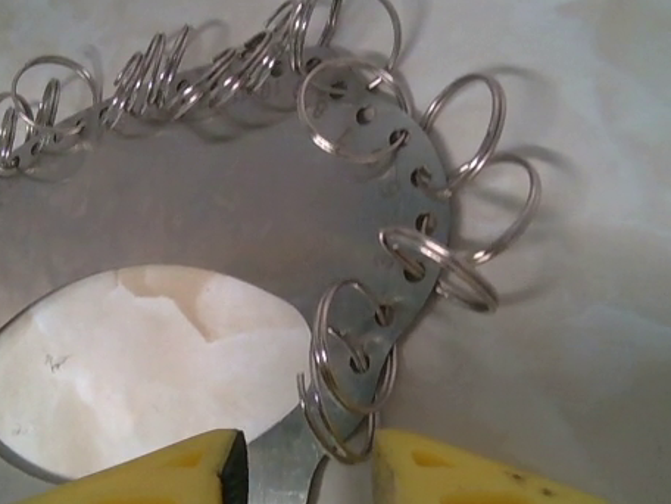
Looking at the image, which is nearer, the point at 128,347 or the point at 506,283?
the point at 506,283

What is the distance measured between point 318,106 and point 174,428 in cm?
7.7

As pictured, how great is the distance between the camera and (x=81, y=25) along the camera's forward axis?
17.8 centimetres

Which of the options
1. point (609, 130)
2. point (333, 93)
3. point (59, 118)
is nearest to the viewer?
point (609, 130)

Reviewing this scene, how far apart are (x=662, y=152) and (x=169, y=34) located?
0.124m

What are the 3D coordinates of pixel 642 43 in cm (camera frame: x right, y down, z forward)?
(5.2, -3.5, 9.9)

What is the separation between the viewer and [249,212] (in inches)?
5.08

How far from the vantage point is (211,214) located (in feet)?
0.441

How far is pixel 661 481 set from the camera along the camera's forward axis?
0.084 metres

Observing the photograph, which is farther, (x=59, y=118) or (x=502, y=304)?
(x=59, y=118)

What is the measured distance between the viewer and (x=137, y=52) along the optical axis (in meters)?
0.161

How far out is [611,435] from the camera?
0.089m

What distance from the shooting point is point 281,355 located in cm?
11.7

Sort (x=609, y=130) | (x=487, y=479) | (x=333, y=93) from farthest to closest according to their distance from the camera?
1. (x=333, y=93)
2. (x=609, y=130)
3. (x=487, y=479)

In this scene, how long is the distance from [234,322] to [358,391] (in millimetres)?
33

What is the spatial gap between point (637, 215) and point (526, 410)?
3.6 centimetres

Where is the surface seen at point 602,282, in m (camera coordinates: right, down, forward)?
(0.042, 0.005, 0.094)

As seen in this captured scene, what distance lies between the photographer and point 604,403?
0.295ft

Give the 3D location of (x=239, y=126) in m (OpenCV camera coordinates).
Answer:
(-0.023, -0.030, 0.136)

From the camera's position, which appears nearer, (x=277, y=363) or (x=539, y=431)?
(x=539, y=431)

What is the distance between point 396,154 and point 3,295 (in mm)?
124

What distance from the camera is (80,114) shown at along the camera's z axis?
0.165m
